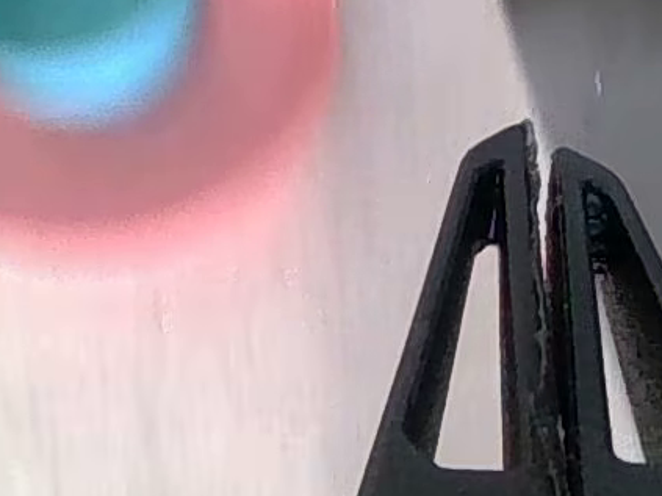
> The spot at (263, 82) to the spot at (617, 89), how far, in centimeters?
Roughly 29.8 cm in a straight line.
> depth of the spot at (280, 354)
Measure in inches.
Estimated at 16.5 in.
